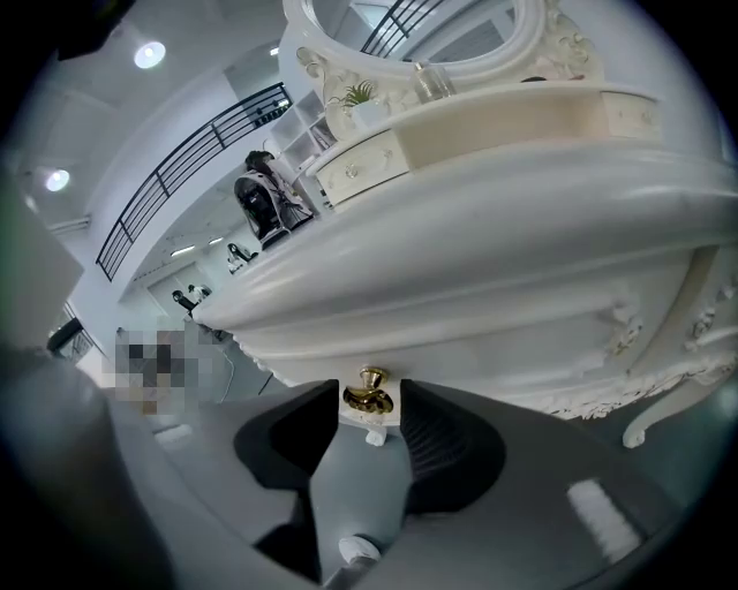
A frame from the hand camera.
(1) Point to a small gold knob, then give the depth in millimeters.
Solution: 370,396, 100 mm
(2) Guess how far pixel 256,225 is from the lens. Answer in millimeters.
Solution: 1091 mm
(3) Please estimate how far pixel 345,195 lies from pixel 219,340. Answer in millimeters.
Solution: 3625 mm
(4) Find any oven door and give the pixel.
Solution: no oven door in view
